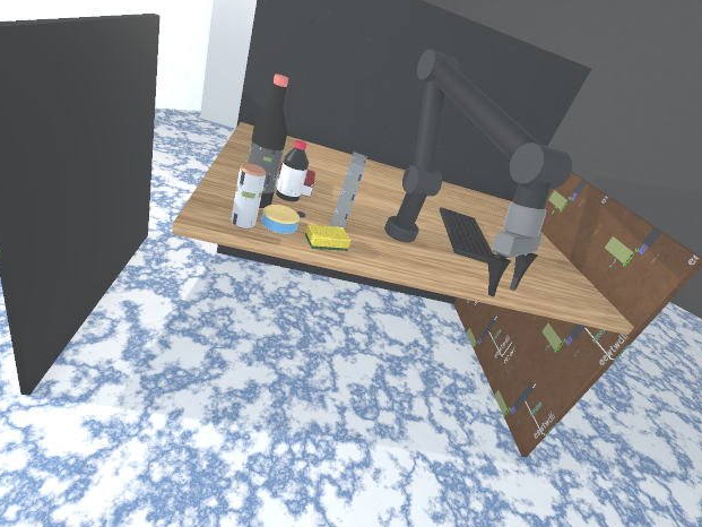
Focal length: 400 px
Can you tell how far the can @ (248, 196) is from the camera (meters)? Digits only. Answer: 0.828
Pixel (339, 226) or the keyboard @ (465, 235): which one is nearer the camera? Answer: pixel (339, 226)
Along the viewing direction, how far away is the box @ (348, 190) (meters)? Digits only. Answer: 0.950
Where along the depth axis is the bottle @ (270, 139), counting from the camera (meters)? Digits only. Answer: 0.887
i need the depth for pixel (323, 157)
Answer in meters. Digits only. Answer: 1.454
